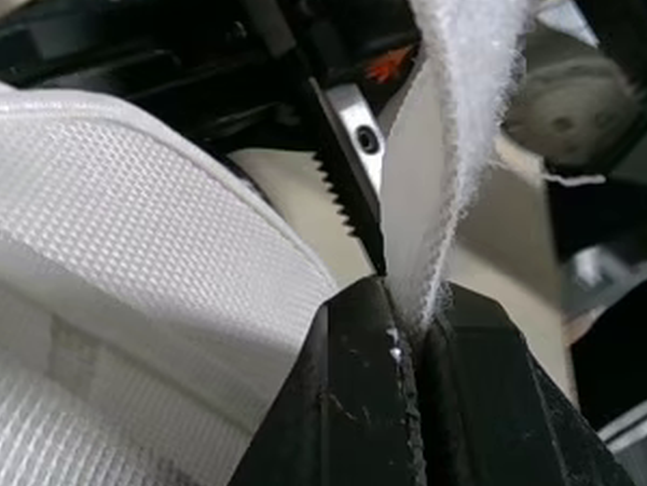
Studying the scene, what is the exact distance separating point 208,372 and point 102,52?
2.79 inches

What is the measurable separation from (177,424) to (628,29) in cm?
10.2

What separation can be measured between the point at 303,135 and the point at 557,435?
126 millimetres

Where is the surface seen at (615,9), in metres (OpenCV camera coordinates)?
(0.050, -0.040, 0.144)

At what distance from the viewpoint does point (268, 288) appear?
0.128 meters

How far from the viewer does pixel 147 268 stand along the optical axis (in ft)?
0.353

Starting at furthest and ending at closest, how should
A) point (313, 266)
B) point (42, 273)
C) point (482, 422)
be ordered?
point (313, 266)
point (42, 273)
point (482, 422)

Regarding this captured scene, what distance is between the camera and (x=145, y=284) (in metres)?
0.104

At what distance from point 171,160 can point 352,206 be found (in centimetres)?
5.1

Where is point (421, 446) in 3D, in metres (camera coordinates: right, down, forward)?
(0.008, 0.016, 0.067)

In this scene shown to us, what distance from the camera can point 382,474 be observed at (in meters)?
0.063

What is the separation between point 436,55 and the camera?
0.223 ft

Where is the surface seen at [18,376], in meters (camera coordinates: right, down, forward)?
(-0.028, 0.012, 0.079)

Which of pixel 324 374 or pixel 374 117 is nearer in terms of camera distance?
pixel 324 374

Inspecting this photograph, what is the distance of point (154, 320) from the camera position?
3.89 inches

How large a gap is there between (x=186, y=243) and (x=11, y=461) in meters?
0.051

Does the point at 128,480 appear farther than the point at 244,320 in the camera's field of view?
No

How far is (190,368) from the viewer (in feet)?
0.321

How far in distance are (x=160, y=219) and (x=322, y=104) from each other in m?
0.057

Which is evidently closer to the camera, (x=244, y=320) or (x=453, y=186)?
(x=453, y=186)

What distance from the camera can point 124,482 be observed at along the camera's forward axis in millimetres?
78

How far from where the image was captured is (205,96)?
0.522ft

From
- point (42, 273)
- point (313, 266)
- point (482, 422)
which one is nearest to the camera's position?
point (482, 422)
